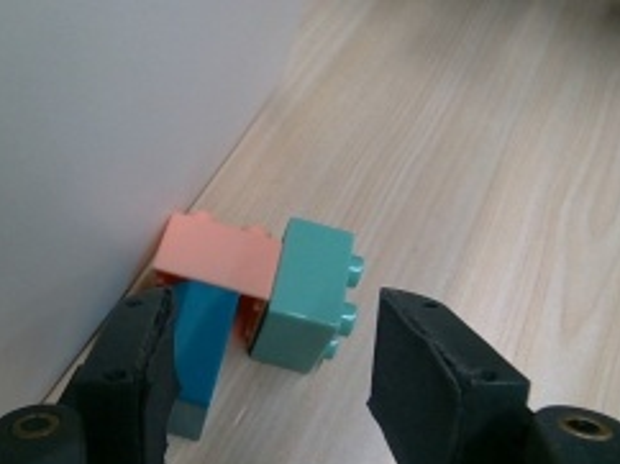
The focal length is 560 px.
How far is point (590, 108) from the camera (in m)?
0.247
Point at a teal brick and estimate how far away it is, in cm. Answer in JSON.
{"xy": [308, 321], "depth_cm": 14.4}
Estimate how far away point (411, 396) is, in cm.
8.7
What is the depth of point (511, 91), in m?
0.246
